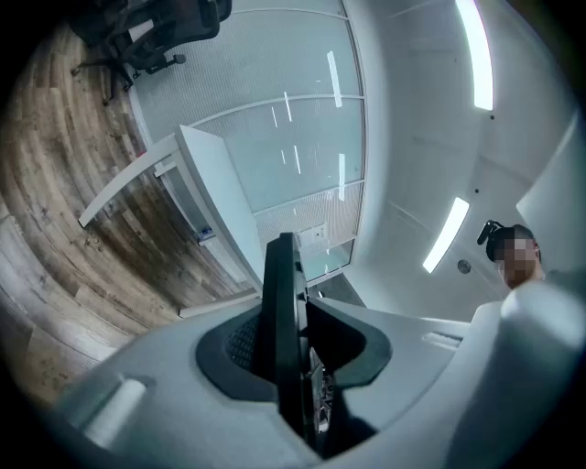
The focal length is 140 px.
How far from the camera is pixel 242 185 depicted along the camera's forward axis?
134.5 cm

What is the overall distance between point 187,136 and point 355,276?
3.159 meters

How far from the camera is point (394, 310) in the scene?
2178 millimetres

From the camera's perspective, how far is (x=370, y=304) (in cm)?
232.4

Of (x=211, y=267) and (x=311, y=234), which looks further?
(x=311, y=234)

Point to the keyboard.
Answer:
(282, 321)

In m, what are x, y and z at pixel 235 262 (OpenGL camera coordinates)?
(-0.275, -0.134, -0.601)

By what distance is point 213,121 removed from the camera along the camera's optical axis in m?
0.908

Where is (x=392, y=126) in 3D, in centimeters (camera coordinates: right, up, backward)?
(124.9, 137.7, -129.8)

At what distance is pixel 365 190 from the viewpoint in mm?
1788

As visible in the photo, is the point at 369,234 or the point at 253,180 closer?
the point at 253,180

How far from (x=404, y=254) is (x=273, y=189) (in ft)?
7.736

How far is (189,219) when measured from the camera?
1.296 m

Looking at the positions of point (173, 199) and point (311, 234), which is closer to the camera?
point (173, 199)

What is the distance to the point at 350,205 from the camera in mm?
1885

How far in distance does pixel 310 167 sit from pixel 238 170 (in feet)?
2.511

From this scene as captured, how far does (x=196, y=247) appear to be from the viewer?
4.413ft

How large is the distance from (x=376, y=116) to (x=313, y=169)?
1039mm
